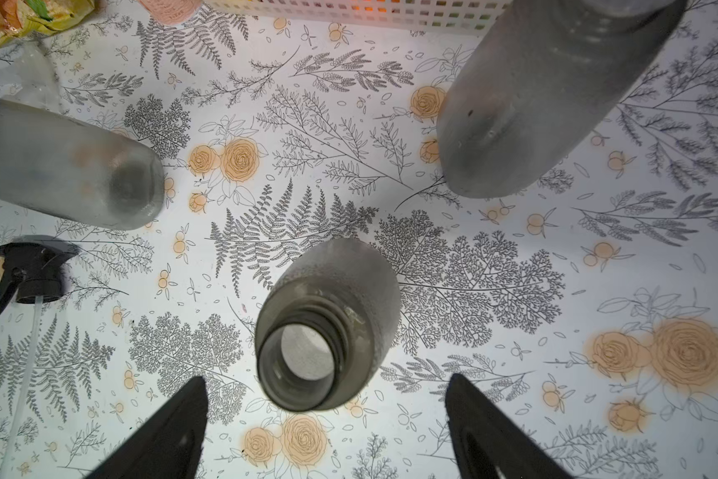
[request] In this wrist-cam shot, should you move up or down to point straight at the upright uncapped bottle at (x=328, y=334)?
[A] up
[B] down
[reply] A
